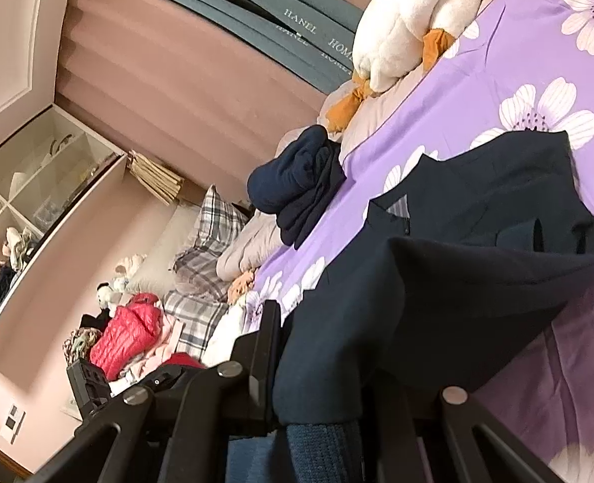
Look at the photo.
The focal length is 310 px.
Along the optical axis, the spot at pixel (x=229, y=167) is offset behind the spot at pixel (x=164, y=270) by 0.8 feet.
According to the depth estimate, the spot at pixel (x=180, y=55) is 4.2 feet from the camera.
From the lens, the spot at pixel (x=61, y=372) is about 3.9 feet away.
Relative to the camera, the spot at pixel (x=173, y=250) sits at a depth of 5.5 feet.
